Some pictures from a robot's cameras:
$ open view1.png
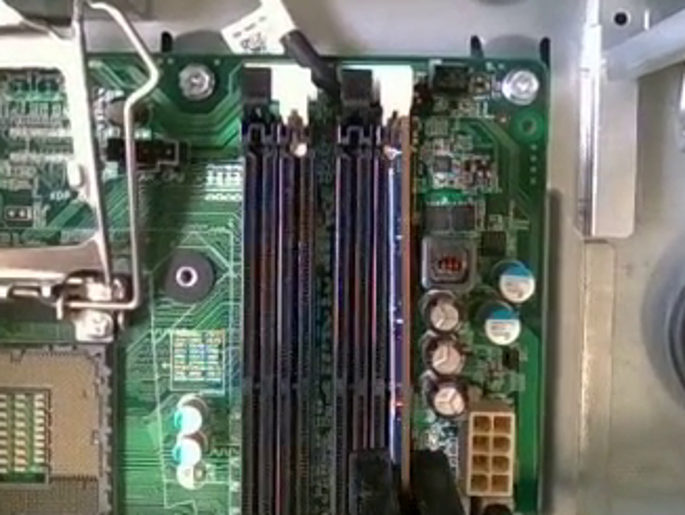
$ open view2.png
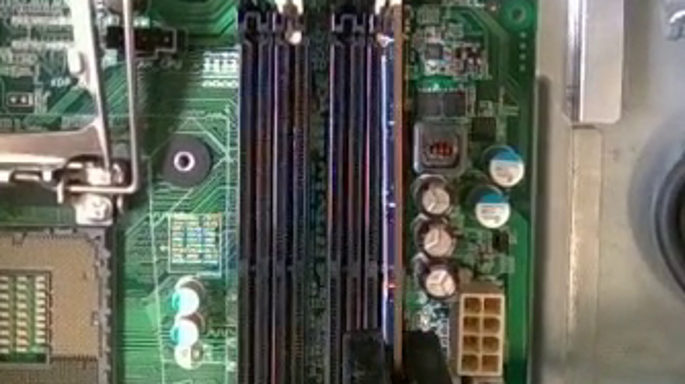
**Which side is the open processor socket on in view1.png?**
Left

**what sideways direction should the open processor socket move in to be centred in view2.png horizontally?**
Right

